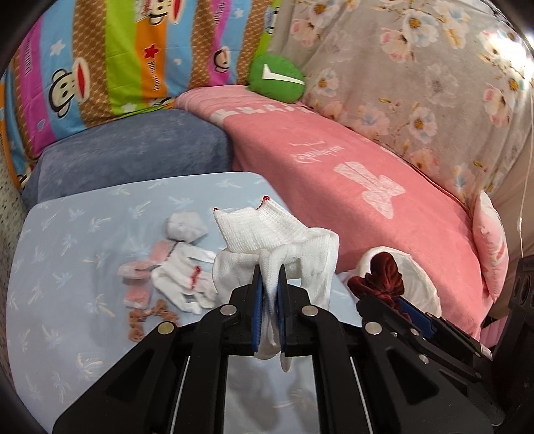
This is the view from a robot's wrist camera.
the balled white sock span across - 4.7 cm.
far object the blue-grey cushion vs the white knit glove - The blue-grey cushion.
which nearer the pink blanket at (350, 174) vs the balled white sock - The balled white sock.
